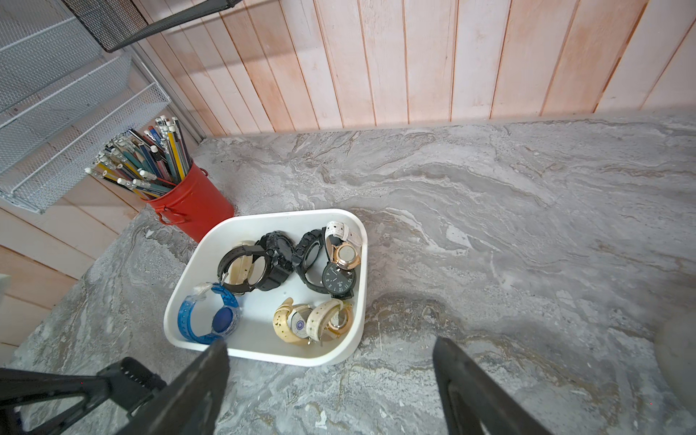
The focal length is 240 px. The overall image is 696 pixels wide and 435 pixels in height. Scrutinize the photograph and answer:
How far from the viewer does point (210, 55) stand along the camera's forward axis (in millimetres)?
554

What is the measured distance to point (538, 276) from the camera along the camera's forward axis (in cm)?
26.0

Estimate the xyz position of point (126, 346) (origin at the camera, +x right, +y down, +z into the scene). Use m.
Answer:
(-0.318, 0.189, 0.373)

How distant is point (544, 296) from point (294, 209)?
35.4 centimetres

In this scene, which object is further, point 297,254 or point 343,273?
point 297,254

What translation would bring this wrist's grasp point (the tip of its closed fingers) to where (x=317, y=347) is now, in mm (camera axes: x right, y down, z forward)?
(-18, 83, 168)

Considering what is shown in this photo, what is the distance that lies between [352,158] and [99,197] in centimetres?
58.6

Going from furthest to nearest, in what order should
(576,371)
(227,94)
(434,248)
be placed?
(227,94) > (434,248) > (576,371)

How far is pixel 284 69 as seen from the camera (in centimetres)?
51.2

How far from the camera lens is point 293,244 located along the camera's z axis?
1.190ft

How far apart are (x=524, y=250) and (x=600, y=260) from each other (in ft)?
0.209

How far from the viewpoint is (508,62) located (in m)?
0.360

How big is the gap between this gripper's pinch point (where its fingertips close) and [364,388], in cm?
19.5

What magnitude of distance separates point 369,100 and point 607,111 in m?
0.360

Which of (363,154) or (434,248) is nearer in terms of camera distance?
(434,248)

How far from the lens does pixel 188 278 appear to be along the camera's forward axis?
32.4cm

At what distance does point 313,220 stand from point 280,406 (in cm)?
20.1

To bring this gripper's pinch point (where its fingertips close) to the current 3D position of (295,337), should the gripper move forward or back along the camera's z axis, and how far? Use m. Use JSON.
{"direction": "forward", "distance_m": 0.156}

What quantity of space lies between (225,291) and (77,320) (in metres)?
0.355

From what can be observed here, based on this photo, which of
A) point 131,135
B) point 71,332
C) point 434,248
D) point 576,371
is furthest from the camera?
point 71,332

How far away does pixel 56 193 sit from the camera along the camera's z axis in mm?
434

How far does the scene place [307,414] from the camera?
25.1 centimetres

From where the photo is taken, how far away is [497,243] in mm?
292

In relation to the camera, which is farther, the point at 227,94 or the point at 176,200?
the point at 227,94

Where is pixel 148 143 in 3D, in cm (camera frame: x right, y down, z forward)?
(-28.3, -10.2, 37.2)

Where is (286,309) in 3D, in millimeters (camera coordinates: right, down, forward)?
(-50, 92, 254)

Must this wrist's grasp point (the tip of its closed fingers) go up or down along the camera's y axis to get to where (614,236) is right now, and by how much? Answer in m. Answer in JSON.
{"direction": "up", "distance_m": 0.028}
